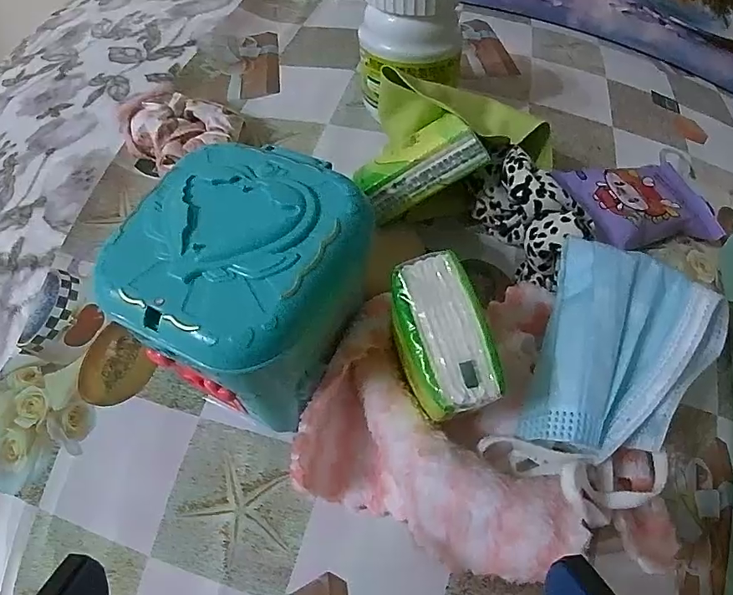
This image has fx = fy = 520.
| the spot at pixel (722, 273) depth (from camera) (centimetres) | 25 |
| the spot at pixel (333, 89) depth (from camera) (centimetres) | 34 |
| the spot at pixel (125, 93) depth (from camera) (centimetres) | 36 |
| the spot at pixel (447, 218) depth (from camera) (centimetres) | 27 |
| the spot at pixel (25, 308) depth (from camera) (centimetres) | 25 |
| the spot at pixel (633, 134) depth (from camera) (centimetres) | 32 |
